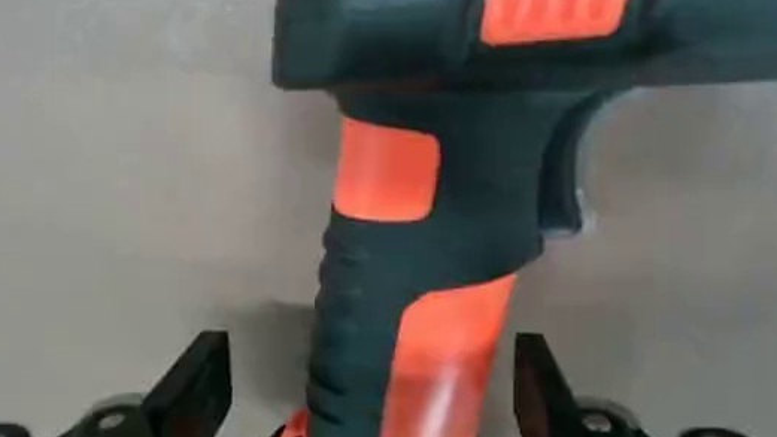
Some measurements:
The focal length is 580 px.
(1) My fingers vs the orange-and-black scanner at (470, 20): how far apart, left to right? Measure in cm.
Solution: right 1.9cm
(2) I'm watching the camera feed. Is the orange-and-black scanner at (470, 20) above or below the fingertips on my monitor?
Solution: above
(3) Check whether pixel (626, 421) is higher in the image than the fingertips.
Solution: no
